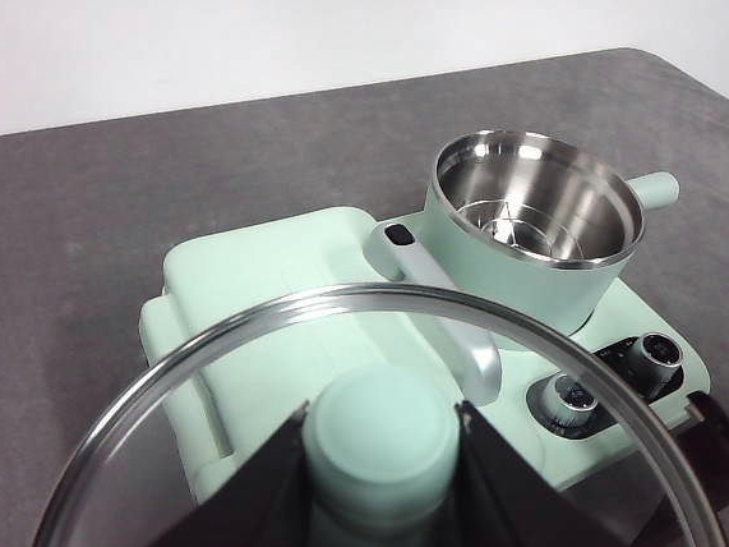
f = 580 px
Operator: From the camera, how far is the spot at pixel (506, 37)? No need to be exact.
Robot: 86 centimetres
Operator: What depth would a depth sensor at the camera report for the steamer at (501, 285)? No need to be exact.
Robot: 39 centimetres
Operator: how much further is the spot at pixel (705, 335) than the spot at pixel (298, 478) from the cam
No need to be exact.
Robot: 43 centimetres
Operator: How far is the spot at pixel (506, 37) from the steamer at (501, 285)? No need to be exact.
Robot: 61 centimetres
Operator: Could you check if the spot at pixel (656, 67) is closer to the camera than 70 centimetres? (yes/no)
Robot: No
